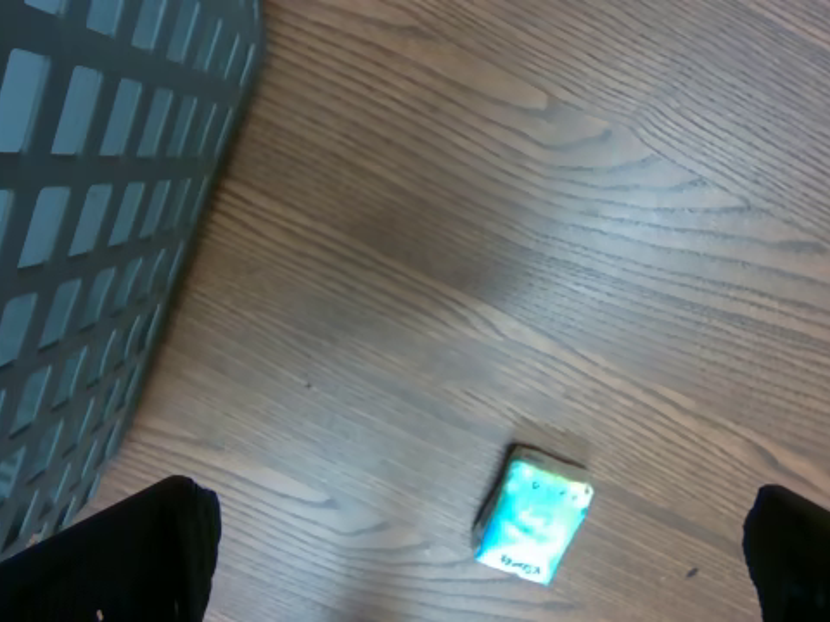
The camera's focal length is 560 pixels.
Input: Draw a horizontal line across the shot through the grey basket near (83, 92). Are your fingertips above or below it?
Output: below
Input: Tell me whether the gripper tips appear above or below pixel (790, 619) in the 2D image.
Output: above
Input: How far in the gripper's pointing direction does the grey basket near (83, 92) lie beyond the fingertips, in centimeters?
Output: roughly 10.0 cm
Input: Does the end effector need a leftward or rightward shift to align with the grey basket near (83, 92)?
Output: left
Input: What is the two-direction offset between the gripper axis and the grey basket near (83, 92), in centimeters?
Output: left: 11.2 cm and up: 5.9 cm
